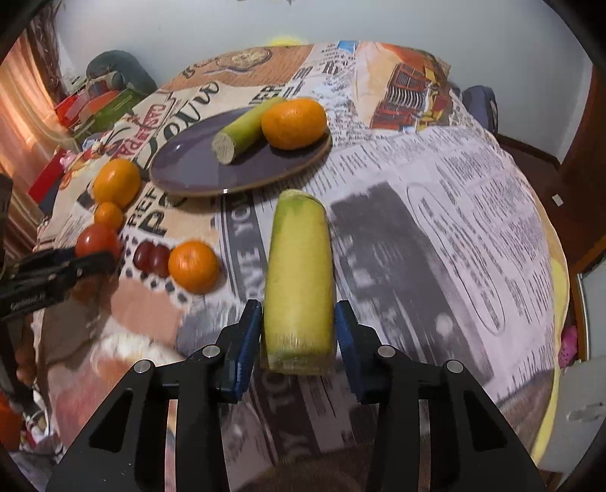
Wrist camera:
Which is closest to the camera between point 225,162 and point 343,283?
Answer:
Point 343,283
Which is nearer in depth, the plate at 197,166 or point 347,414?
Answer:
Point 347,414
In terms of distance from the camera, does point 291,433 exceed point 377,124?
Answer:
Nope
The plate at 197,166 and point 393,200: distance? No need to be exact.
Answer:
190 mm
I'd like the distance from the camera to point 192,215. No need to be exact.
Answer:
188 mm
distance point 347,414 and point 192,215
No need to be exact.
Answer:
188 mm
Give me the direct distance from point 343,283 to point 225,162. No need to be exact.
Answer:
160 mm
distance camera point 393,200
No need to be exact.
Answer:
167 mm
